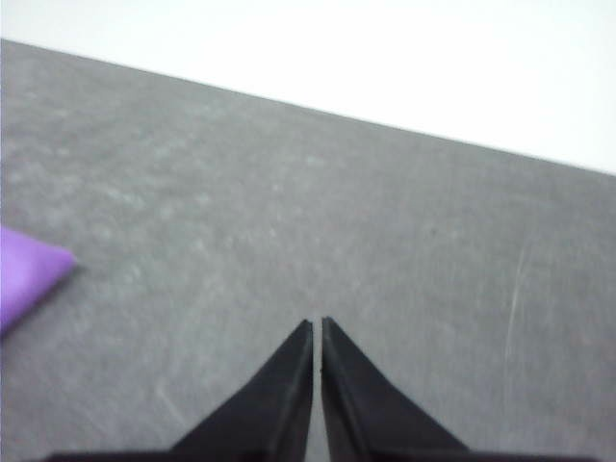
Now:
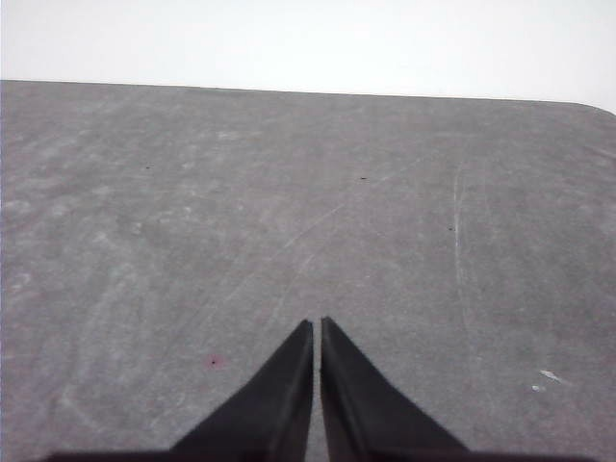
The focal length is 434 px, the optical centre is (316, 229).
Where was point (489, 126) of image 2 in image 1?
[568, 197]
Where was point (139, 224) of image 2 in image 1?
[230, 239]
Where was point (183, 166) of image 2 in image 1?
[272, 188]
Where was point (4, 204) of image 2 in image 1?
[122, 196]
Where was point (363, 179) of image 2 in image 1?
[433, 232]
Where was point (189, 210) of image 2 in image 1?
[273, 233]
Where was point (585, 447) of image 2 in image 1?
out of view
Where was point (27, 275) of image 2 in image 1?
[137, 270]
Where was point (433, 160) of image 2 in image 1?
[504, 224]
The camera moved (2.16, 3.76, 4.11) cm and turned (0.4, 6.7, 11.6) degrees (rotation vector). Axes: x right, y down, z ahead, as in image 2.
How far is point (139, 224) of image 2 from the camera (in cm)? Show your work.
Match in image 1: (230, 239)
Lens distortion: small
Corrected for the turn = (230, 239) rotated by (-0.4, -6.7, -11.6) degrees = (180, 265)
Parallax in x = 180 − 139 = 41 px
Pixels from centre = 180 − 316 = -136 px
Depth = (focal length × move right − pixels from centre × move ahead) ÷ parallax = (434 × 2.16 − (-136) × 4.11) ÷ 41 = (937.44 − (-558.96)) ÷ 41 = 1496.4 ÷ 41 = 36.5 cm
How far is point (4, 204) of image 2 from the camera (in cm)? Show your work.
Match in image 1: (122, 196)
Lens distortion: small
Corrected for the turn = (122, 196) rotated by (-0.4, -6.7, -11.6) degrees = (55, 245)
Parallax in x = 55 − 4 = 51 px
Pixels from centre = 55 − 316 = -261 px
Depth = (focal length × move right − pixels from centre × move ahead) ÷ parallax = (434 × 2.16 − (-261) × 4.11) ÷ 51 = (937.44 − (-1072.71)) ÷ 51 = 2010.15 ÷ 51 = 39.4 cm
